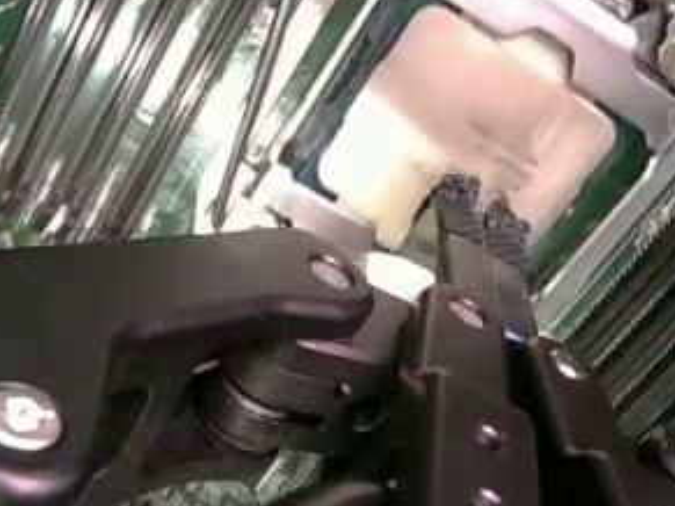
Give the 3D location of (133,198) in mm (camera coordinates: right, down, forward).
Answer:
(-39, -10, 179)

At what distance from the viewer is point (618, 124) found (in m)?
0.166

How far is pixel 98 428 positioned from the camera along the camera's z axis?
0.245 ft

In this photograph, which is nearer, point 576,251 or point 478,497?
point 478,497

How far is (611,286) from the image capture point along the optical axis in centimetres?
18.5

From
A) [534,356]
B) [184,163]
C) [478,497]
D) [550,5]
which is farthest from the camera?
[184,163]

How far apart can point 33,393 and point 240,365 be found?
0.036 meters

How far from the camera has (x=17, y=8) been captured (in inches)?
6.02

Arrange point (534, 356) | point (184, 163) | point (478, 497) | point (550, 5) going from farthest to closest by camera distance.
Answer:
1. point (184, 163)
2. point (550, 5)
3. point (534, 356)
4. point (478, 497)

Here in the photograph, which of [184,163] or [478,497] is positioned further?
[184,163]

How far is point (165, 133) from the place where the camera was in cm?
17.3

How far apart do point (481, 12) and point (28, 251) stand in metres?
0.093

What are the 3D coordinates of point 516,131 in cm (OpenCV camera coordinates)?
(3.2, -2.1, 16.3)

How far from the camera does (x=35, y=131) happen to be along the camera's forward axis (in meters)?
0.172

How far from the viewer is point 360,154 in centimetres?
16.7

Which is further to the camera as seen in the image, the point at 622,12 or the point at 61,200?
the point at 61,200

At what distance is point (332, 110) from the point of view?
16.8cm

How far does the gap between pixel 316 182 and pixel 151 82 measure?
0.112 ft

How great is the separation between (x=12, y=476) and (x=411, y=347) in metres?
0.056

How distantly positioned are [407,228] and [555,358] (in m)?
0.056

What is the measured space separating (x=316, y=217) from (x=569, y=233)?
4.9cm

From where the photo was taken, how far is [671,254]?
0.180 meters

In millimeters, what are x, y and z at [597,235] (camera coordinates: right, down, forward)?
(51, -3, 179)
